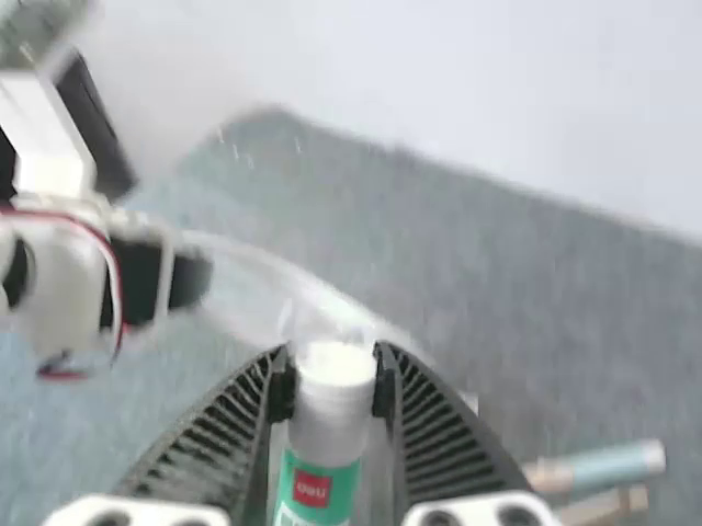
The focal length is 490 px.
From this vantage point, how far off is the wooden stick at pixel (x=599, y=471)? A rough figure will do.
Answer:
~35 centimeters
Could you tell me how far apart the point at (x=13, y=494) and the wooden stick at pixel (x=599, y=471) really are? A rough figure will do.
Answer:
~45 centimeters
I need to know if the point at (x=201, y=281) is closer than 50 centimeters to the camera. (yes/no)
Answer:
yes
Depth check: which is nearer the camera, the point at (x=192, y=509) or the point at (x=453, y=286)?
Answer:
the point at (x=192, y=509)
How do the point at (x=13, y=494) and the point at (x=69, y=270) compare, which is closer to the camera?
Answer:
the point at (x=69, y=270)
